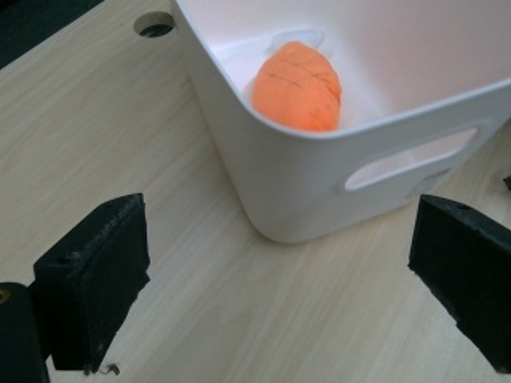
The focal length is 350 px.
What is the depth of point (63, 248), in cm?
6.9
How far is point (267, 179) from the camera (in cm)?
19.0
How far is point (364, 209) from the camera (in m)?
0.249
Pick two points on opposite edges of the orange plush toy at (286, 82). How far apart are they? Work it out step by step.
Real size ≈ 7.1 cm
Edges: (258, 75), (338, 95)
Size in pixels = √((338 - 258)² + (95 - 75)²) = 82 px
